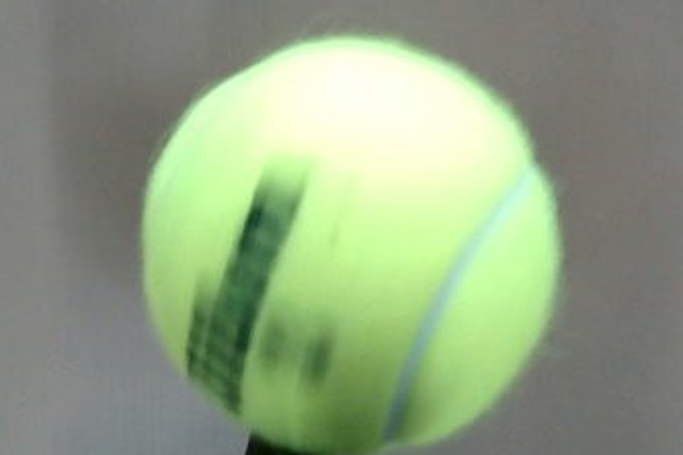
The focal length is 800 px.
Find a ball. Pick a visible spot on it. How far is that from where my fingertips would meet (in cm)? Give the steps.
Where the fingertips would meet: pixel (299, 440), depth ≈ 16.4 cm
Ball: pixel (353, 224), depth ≈ 11.9 cm
Ahead = object depth − fingertip depth = 11.9 − 16.4 = -4.5 cm
Right of the fingertips ≈ 1.1 cm
Down from the fingertips ≈ -5.0 cm
Distance = √(ahead² + right² + down²) = √((-4.5)² + 1.1² + (-5.0)²) = 6.8 cm
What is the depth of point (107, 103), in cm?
15.7
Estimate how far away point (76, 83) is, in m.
0.156
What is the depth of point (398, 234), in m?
0.120
